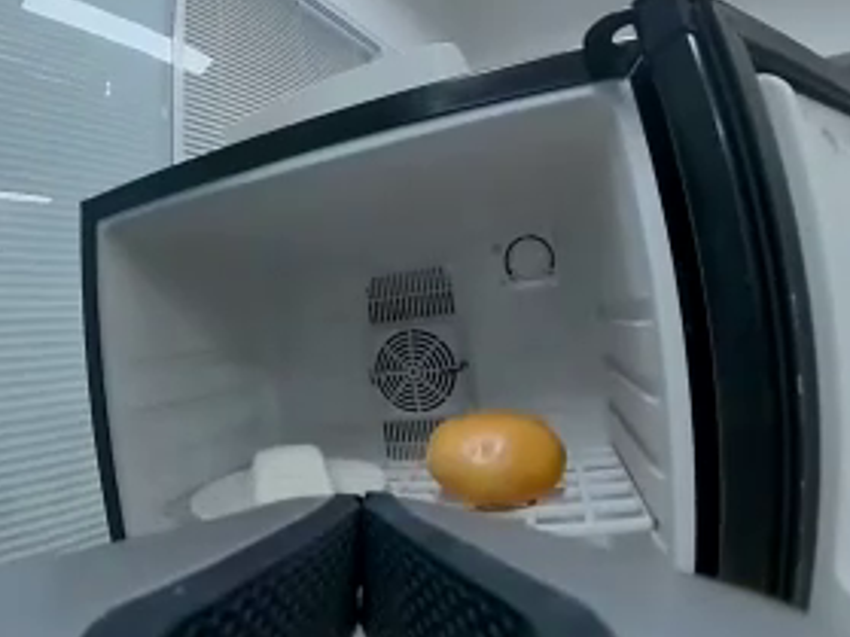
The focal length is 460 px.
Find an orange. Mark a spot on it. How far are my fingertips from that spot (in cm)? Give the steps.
Where the fingertips would meet: at (344, 498), depth ~ 10.7 cm
Orange: at (492, 458), depth ~ 27.6 cm
Ahead = object depth - fingertip depth = 27.6 - 10.7 = 16.9 cm
Right of the fingertips ~ 8.2 cm
Down from the fingertips ~ 5.9 cm
Total distance = sqrt(ahead**2 + right**2 + down**2) = sqrt(16.9**2 + 8.2**2 + 5.9**2) = 19.7 cm
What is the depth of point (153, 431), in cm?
35.2
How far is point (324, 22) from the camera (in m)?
1.760
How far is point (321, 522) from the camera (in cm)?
9.3
